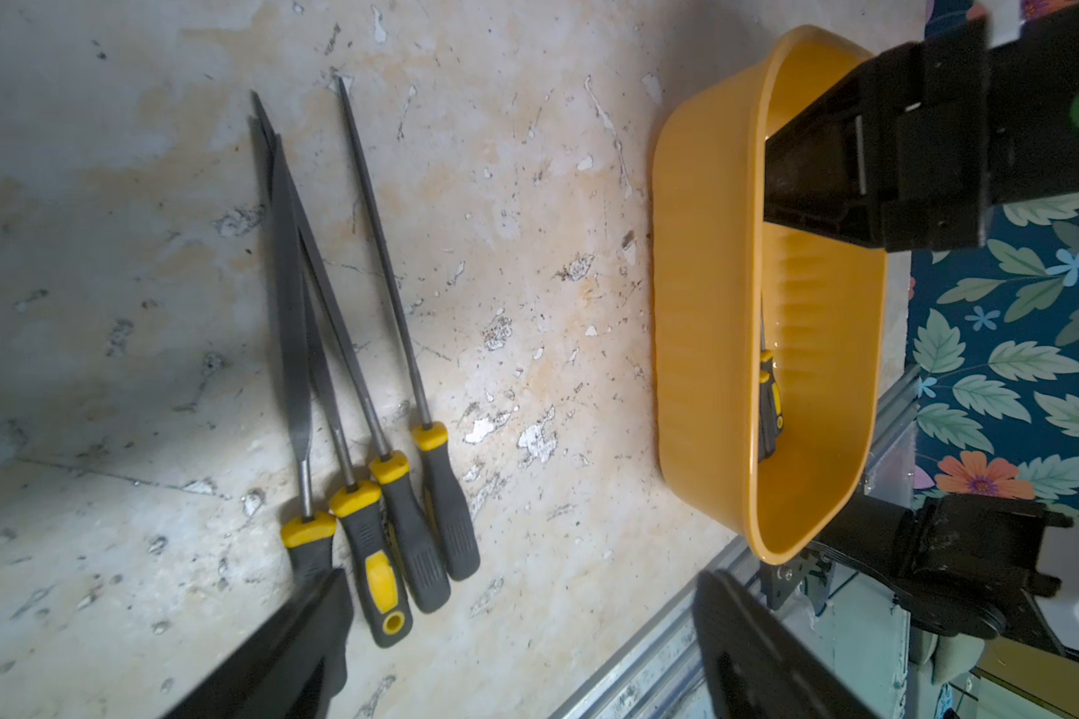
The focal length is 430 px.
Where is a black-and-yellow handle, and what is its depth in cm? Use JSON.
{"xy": [445, 502], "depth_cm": 16.6}
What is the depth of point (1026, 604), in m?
0.28
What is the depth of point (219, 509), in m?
0.14
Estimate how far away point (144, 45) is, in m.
0.12
